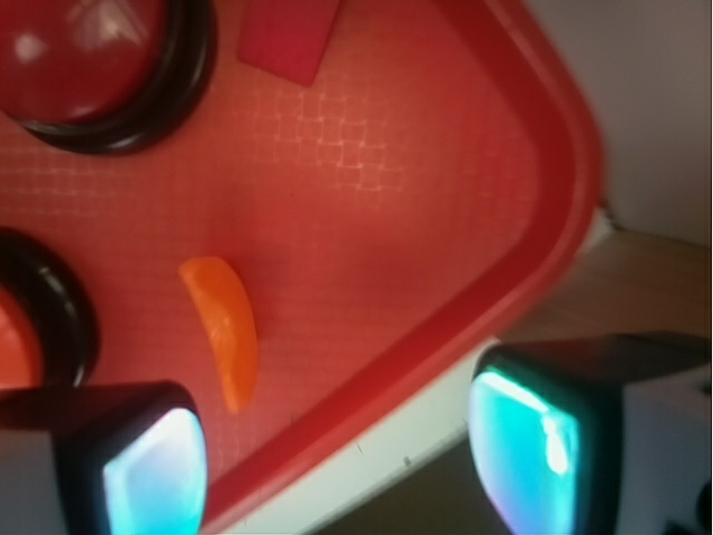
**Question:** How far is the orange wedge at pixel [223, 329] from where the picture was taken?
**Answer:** The depth is 13.5 centimetres.

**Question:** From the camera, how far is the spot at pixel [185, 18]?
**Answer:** The camera is 11.1 centimetres from the spot at pixel [185, 18].

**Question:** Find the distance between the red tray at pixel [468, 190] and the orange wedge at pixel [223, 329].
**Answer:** Approximately 11.4 centimetres.

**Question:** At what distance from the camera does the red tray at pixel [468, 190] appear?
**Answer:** Somewhere near 15.4 centimetres.

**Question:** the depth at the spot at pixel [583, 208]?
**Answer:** The camera is 14.5 centimetres from the spot at pixel [583, 208].

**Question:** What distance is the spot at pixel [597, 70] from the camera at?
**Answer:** I'd say 12.7 centimetres.

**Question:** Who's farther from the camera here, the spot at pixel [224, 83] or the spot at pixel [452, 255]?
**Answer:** The spot at pixel [452, 255] is more distant.

